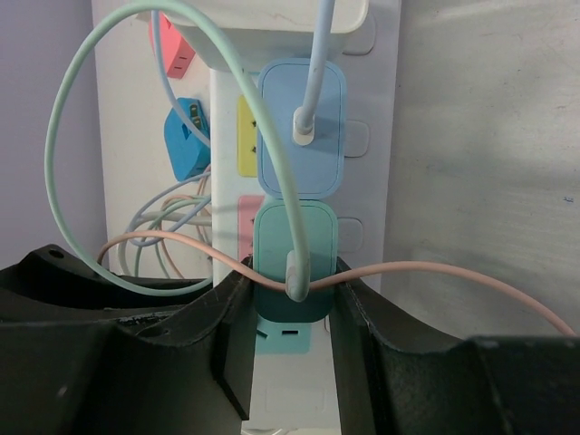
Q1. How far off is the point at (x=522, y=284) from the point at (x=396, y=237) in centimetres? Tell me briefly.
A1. Looks like 5.7 cm.

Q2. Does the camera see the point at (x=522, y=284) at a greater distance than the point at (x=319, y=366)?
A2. No

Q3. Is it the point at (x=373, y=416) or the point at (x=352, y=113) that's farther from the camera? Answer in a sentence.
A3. The point at (x=352, y=113) is farther.

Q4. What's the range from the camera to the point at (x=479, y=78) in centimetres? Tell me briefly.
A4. Approximately 13.7 cm.

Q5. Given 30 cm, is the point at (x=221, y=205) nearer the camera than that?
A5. Yes

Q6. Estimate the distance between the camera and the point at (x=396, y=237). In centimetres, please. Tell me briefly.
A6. About 17.4 cm from the camera.

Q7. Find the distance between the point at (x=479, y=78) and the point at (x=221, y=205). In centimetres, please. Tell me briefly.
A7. Straight line: 11.6 cm.

